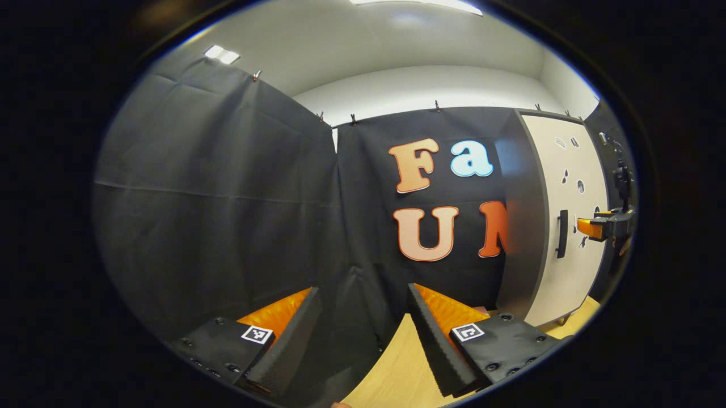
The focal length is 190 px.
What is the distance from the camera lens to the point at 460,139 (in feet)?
2.884

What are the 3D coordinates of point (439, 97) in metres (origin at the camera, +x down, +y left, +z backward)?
(-1.143, -0.718, -1.285)

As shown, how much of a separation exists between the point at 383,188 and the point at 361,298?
76.8cm

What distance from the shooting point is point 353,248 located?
3.439ft

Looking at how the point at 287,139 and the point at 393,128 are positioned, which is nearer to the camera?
the point at 287,139

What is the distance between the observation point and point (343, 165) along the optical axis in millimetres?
1130

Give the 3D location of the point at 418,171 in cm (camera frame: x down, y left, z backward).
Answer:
(-21.7, -31.5, -97.3)

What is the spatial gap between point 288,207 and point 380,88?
5.638ft

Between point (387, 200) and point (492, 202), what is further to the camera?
point (387, 200)

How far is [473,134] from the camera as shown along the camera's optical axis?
0.845m

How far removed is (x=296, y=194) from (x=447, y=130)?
0.930 m

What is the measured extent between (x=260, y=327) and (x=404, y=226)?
949 millimetres

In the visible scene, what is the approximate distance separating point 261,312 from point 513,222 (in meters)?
0.826

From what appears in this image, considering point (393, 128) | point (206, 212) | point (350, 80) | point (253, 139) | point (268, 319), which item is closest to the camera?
point (268, 319)

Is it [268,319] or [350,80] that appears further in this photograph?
[350,80]

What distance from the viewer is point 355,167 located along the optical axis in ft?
3.704

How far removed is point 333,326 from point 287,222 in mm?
675

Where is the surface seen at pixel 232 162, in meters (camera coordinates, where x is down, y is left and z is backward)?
(-0.153, 0.402, -0.442)

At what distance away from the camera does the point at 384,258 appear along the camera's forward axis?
1.030 metres

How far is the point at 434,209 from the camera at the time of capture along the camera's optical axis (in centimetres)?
91.1

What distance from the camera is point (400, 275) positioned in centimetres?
97.2

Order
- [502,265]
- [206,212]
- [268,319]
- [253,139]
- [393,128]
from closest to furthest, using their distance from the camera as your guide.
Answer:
[268,319] → [206,212] → [253,139] → [502,265] → [393,128]

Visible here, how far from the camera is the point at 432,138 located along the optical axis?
0.956 m
